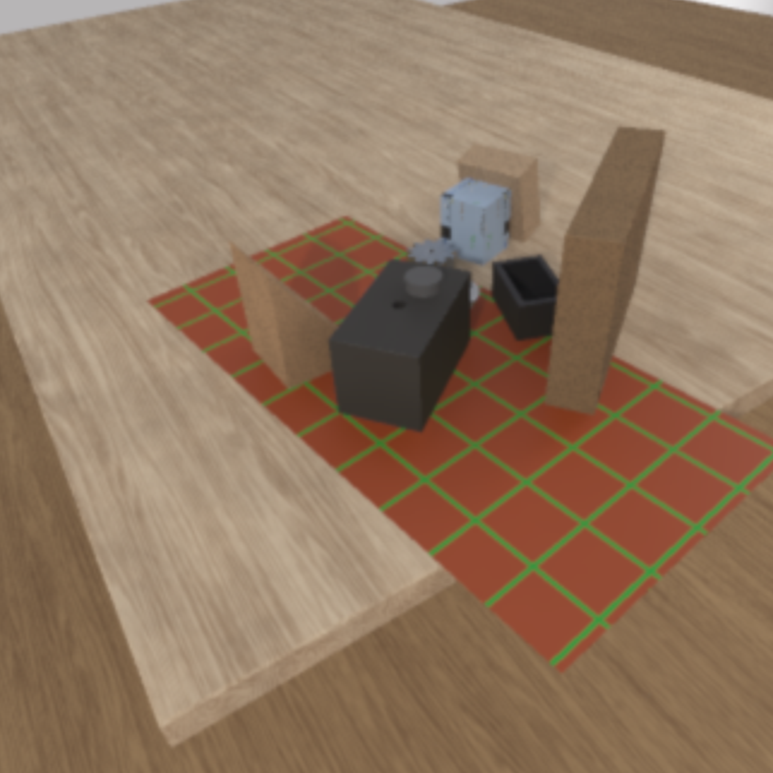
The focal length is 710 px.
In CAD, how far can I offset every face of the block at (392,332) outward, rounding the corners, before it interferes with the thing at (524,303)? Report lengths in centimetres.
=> 4.1
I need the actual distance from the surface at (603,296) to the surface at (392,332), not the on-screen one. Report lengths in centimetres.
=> 15.2
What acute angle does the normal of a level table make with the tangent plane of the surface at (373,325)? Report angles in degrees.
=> 90
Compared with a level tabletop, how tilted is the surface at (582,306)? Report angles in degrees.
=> 90
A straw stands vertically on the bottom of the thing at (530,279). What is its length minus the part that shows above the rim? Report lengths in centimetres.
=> 3.1
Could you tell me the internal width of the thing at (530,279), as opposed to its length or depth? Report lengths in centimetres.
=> 3.6
